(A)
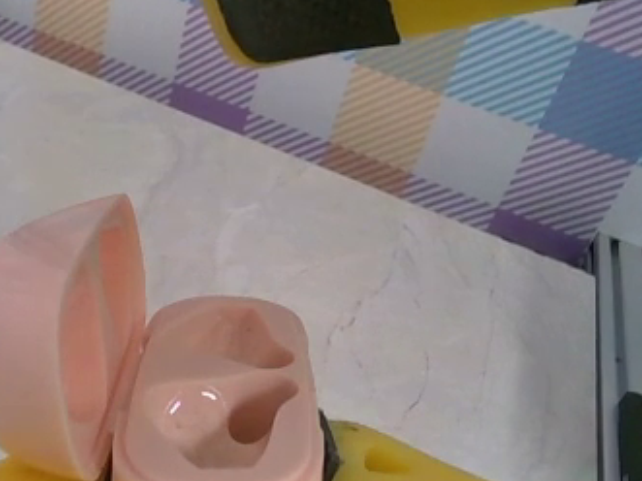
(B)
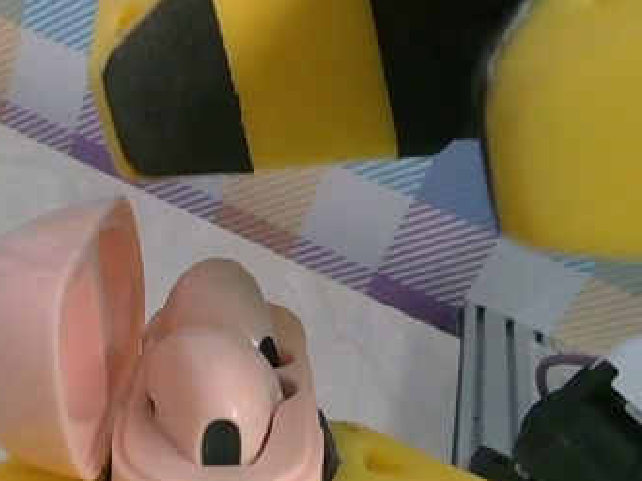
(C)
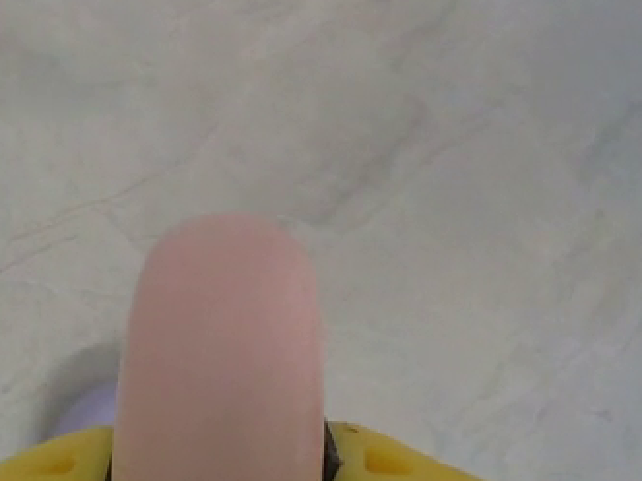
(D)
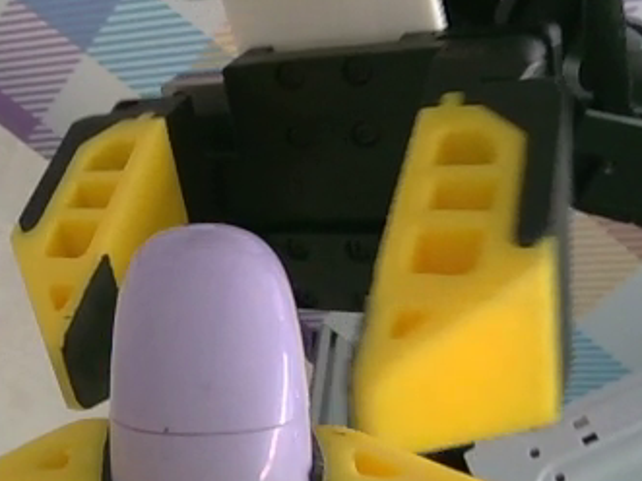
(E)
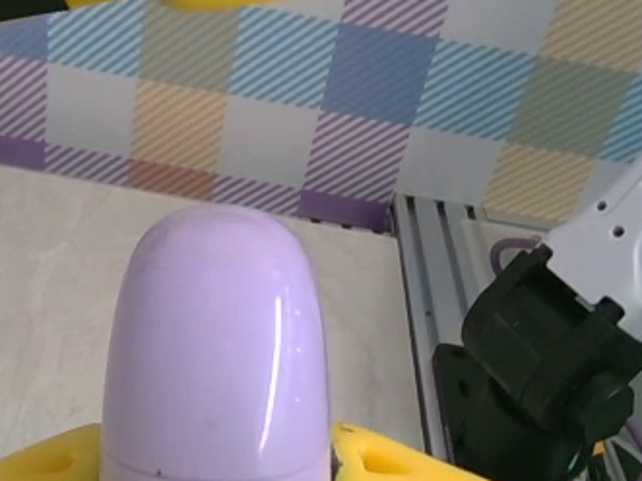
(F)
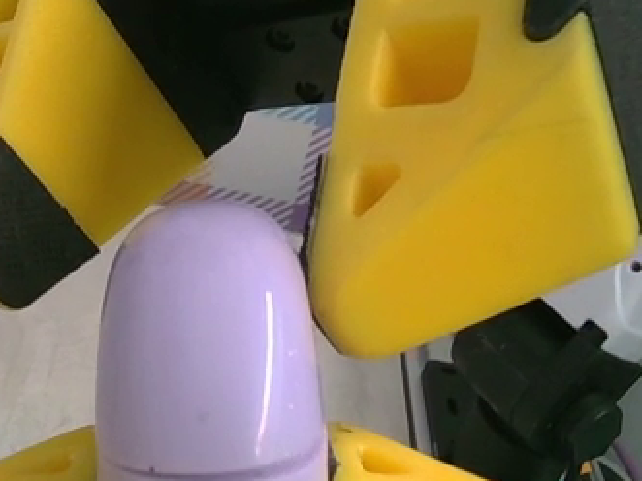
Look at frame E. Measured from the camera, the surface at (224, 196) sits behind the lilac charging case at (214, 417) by 71.4 cm.
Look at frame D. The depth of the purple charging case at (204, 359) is 7.0 cm.
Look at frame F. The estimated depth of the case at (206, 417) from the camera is 5.8 cm.
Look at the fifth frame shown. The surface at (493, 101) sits 71.6 cm from the camera.
